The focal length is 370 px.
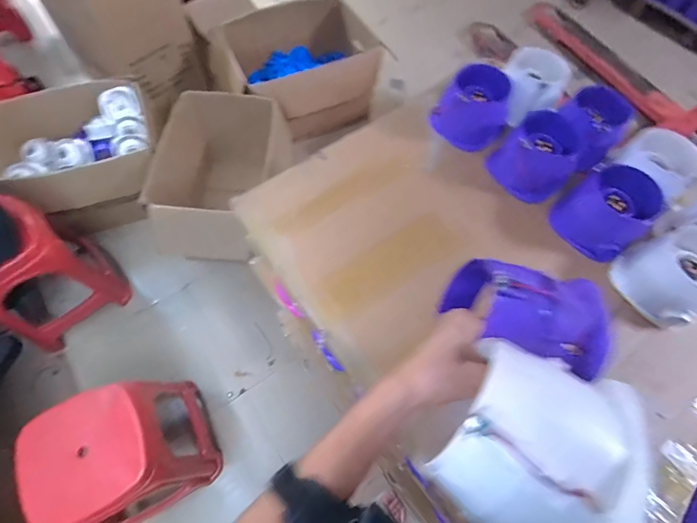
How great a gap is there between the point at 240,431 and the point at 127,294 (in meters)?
0.67

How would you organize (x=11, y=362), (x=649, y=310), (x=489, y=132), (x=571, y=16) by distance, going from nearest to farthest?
1. (x=649, y=310)
2. (x=489, y=132)
3. (x=11, y=362)
4. (x=571, y=16)

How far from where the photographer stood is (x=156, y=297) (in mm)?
1465

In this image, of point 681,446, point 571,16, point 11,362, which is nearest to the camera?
point 681,446

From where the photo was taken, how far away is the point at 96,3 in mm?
1379

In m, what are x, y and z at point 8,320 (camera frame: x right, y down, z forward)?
(-1.084, 0.187, 1.177)

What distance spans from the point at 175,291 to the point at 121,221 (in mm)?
326

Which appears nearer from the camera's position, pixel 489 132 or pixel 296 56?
pixel 489 132

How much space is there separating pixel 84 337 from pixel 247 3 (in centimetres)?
161.2

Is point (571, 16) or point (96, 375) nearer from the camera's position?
point (96, 375)

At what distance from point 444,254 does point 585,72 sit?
2.16 metres

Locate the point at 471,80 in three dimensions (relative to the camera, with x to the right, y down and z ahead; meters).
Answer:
(0.231, -0.339, 0.691)

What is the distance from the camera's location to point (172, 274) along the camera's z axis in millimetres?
1468

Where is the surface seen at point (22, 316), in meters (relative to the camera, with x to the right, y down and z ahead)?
(-1.154, 0.196, 1.307)

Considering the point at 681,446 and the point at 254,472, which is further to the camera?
the point at 254,472

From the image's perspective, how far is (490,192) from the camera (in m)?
0.68

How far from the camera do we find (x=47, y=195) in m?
1.25

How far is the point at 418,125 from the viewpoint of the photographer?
768 mm

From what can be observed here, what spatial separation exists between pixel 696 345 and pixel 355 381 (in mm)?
536

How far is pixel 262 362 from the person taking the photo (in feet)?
4.58

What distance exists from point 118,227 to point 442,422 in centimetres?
148.0

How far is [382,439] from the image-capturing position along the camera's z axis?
0.29 metres

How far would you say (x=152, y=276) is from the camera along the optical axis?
1457 millimetres
